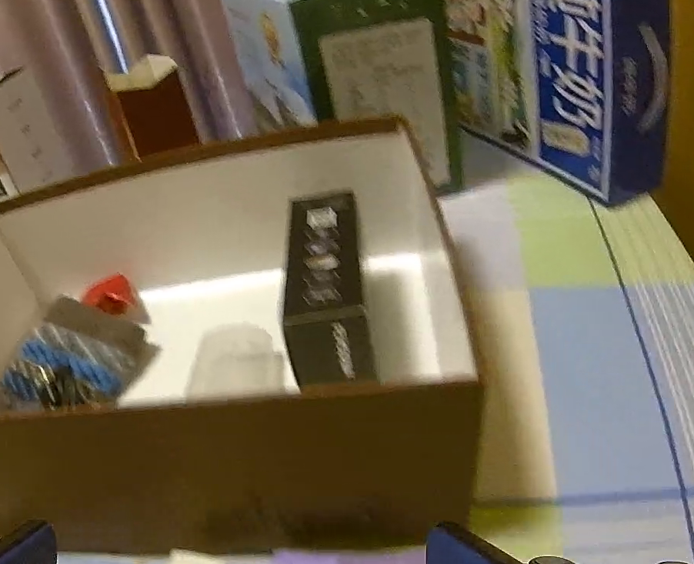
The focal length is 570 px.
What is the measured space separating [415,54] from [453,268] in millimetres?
255

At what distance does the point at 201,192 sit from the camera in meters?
0.410

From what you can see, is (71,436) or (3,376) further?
(3,376)

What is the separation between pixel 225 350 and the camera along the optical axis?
1.183 feet

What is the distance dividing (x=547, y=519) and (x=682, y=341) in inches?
6.75

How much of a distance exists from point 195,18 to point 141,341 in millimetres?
1165

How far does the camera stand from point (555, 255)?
0.431 m

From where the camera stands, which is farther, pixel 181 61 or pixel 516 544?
pixel 181 61

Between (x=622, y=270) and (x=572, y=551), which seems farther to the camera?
(x=622, y=270)

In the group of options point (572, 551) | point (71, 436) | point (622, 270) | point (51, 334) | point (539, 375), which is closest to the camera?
point (71, 436)

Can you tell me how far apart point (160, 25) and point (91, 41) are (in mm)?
190

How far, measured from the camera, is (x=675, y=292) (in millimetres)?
381

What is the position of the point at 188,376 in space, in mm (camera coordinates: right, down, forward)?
(-107, 63, 376)

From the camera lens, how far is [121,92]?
0.487 metres

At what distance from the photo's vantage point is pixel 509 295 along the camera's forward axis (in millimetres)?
400

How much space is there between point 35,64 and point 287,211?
1.334m

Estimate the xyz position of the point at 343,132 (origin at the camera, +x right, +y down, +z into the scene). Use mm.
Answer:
(0, -103, 388)

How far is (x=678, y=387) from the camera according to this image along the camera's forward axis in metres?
0.314

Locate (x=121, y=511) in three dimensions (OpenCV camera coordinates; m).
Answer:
(-0.105, 0.107, 0.240)

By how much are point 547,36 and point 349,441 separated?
40.4cm

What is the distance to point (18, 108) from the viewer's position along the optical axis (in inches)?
21.94

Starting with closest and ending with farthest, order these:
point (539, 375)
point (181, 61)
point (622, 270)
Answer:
point (539, 375), point (622, 270), point (181, 61)

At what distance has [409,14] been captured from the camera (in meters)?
0.412
